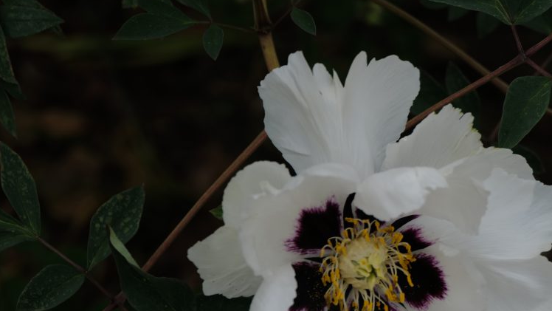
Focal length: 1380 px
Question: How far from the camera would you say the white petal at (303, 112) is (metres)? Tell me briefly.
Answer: The white petal at (303, 112) sits 0.58 meters from the camera.

